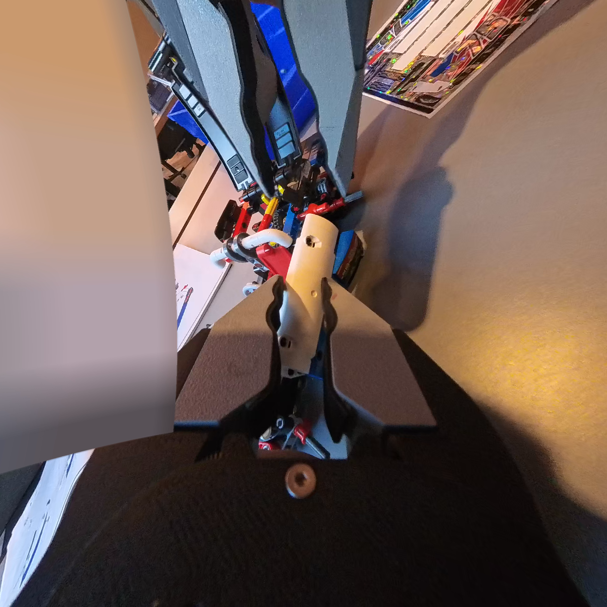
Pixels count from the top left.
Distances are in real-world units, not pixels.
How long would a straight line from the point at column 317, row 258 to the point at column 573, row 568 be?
roughly 153 millimetres
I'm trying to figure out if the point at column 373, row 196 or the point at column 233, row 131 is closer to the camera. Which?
the point at column 233, row 131
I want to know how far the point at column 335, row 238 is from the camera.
roughly 164 millimetres
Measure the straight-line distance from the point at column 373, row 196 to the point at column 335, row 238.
roughly 67 millimetres
